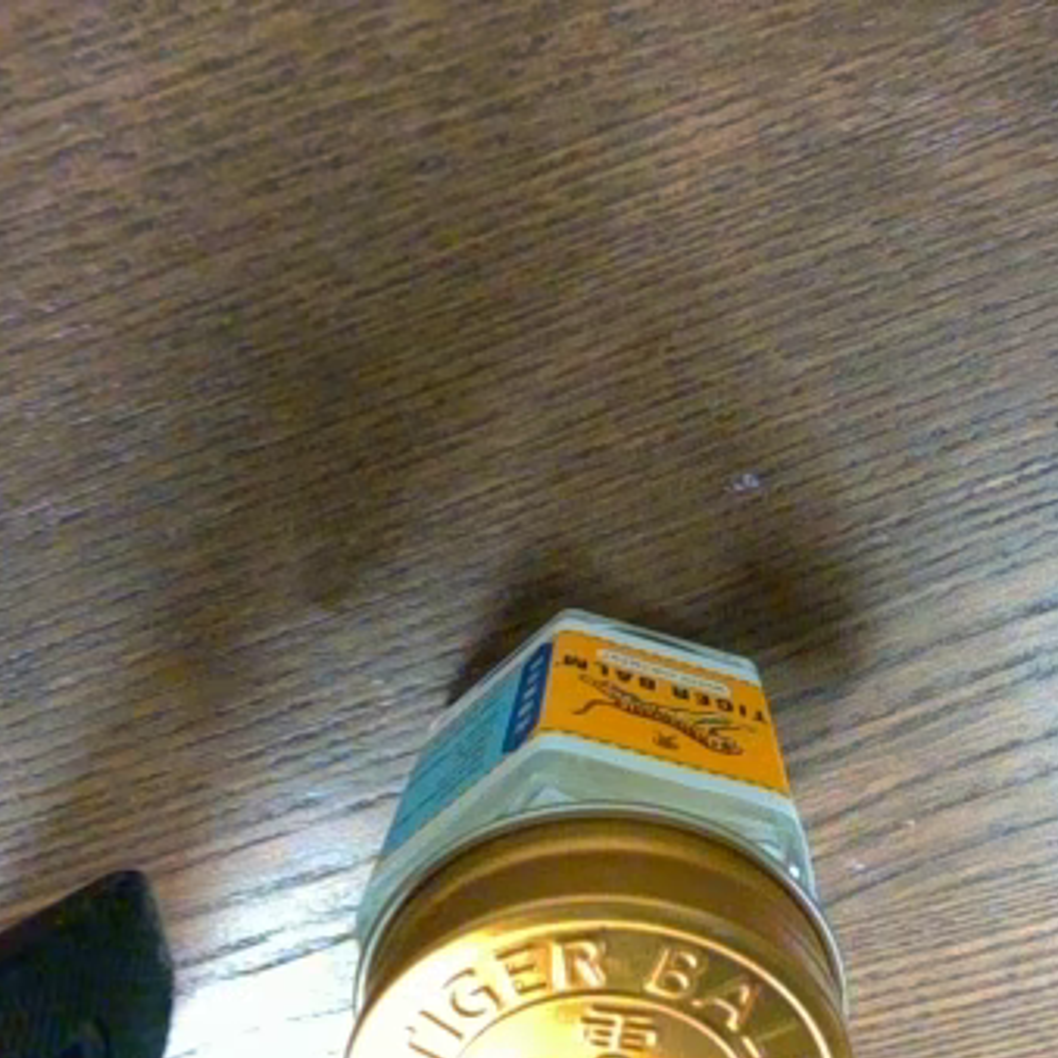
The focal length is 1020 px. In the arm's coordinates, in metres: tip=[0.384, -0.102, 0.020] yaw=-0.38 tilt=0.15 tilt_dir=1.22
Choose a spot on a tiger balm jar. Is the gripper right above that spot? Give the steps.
Tiger balm jar: pixel (594, 906)
Spot straight below the gripper: (653, 922)
Offset right in the picture ≈ -0.004 m
Offset up in the picture ≈ 0.013 m
Picture right, in the arm's axes = (cos(yaw), sin(yaw)) = (cos(-0.38), sin(-0.38)) = (0.929, -0.371)
Picture up, in the arm's axes = (-sin(yaw), cos(yaw)) = (0.371, 0.929)
Move = offset right × picture right + offset up × picture up = -0.004 × (0.929, -0.371) + 0.013 × (0.371, 0.929) = (0.001, 0.014) m
New position = tip + move = (0.384, -0.102) + (0.001, 0.014) = (0.385, -0.088) m
Distance to move = √(0.001² + 0.014²) = 0.014 m
Lined up (within 0.02 m)? 0.014 < 0.02, so yes
